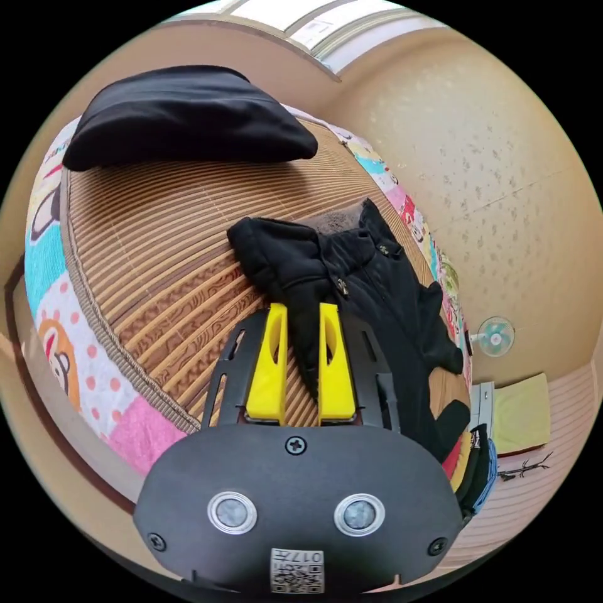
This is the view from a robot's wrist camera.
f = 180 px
1. Distance of the spot at pixel (247, 384) from the lens?
About 7.0 cm
2. Which is closer: the spot at pixel (384, 164), the spot at pixel (215, 230)?
The spot at pixel (215, 230)
3. How much distance separates the camera from the spot at pixel (347, 189)?
About 37.1 cm
4. The spot at pixel (295, 208) — depth?
About 22.7 cm
5. Does the spot at pixel (196, 390) or the spot at pixel (293, 211) sit farther from the camera?
The spot at pixel (293, 211)
6. Can you estimate how far the spot at pixel (347, 189) is from the spot at pixel (215, 230)?
About 36.4 cm
